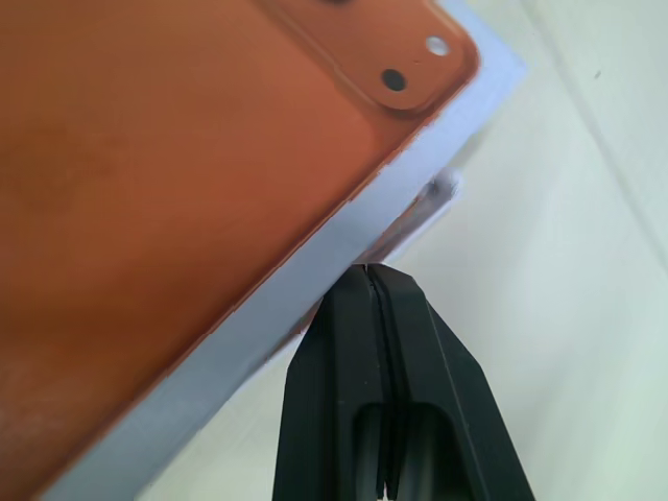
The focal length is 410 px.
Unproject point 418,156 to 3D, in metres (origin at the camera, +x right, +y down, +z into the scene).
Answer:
(0.020, -0.022, 0.094)

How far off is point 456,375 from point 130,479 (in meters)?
0.06

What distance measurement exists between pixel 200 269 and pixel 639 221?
24.0 cm

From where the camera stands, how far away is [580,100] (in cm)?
20.9

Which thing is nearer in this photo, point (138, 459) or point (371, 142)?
point (138, 459)

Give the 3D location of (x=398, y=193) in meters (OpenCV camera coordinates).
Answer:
(0.015, -0.012, 0.090)

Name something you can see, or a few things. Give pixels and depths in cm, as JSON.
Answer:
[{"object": "white box", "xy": [361, 228], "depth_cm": 8.6}]

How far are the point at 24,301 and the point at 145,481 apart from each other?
0.138ft

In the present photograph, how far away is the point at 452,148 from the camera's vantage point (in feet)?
0.32

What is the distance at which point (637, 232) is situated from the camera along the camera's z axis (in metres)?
0.22

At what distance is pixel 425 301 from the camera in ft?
0.24

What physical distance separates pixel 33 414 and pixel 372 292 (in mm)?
67

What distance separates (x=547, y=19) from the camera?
0.20 metres

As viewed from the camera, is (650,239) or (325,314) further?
(650,239)

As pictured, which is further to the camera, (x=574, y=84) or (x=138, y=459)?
(x=574, y=84)

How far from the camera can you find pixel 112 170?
0.09 meters

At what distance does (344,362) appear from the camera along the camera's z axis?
63 mm

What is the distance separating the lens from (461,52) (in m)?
0.11
